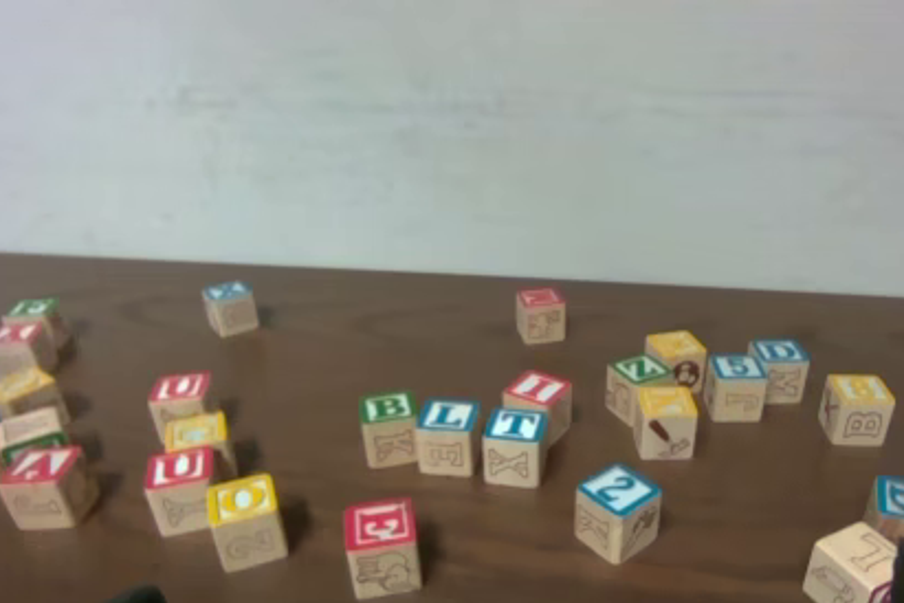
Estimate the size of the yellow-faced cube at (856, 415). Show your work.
Real size ~ 4.1 cm
Edge pixels: (856, 375), (856, 445)
Size in pixels = 445 - 375 = 70 px
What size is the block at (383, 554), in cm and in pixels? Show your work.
Real size ~ 4.0 cm
Edge pixels: (376, 503), (389, 593)
Size in pixels = sqrt((389 - 376)**2 + (593 - 503)**2) = 91 px
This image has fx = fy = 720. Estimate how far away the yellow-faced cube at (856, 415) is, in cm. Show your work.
Distance = focal length * real size / size in pixels = 720 * 4.1 / 70 = 42.2 cm
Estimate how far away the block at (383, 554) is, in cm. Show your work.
Distance = focal length * real size / size in pixels = 720 * 4.0 / 91 = 31.6 cm
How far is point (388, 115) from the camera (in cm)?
57.7
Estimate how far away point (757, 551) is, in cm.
34.1
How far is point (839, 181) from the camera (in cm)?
55.2
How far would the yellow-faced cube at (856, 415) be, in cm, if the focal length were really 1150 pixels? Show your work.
Distance = focal length * real size / size in pixels = 1150 * 4.1 / 70 = 67.4 cm
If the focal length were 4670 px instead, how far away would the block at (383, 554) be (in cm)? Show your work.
Distance = focal length * real size / size in pixels = 4670 * 4.0 / 91 = 205.3 cm
